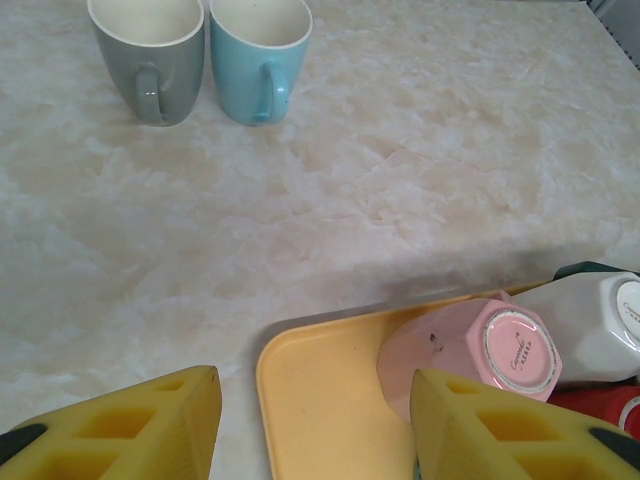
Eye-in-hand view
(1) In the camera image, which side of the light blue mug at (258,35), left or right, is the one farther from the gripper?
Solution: left
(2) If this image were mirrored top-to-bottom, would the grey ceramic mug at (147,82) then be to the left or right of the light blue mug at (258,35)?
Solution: left
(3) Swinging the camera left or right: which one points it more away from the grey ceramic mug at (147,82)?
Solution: right
